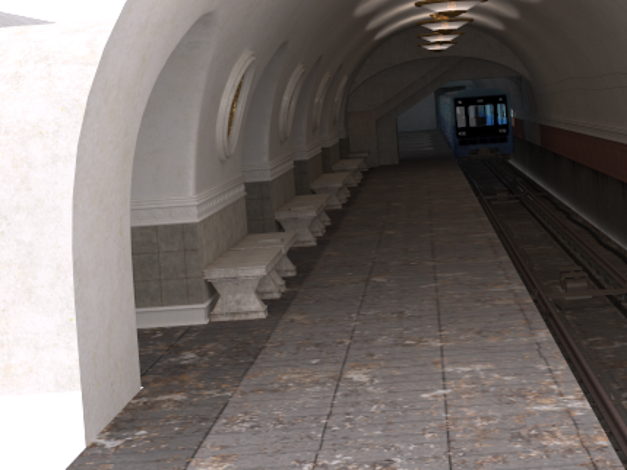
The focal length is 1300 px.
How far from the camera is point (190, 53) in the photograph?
11.8m

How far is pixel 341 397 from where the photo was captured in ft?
29.6

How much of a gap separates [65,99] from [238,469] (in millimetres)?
3677

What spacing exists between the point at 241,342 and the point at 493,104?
35743mm

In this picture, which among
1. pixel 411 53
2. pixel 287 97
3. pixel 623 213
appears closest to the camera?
pixel 287 97

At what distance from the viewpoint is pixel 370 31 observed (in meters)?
28.3

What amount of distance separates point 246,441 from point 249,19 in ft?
19.1

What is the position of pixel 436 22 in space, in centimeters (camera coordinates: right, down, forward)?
(207, -359, 2162)

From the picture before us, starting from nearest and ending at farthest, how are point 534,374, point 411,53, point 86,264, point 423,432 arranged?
point 423,432 → point 86,264 → point 534,374 → point 411,53

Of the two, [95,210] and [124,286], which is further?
[124,286]

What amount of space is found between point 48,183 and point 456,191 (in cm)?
1733

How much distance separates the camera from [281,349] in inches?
430

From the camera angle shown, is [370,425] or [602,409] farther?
[602,409]

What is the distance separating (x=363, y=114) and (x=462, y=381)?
96.8ft

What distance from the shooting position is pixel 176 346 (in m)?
11.5

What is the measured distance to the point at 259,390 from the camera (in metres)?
9.45

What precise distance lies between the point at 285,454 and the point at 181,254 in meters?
5.05

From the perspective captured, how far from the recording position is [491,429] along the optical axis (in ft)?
25.7

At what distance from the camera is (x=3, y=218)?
984 cm

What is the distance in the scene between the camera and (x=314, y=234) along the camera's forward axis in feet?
64.8

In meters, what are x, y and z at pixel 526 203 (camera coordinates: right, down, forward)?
(5.62, -0.82, 33.97)

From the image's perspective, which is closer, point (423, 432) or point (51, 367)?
point (423, 432)

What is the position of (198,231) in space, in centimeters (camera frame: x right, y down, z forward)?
(-110, -4, 1246)
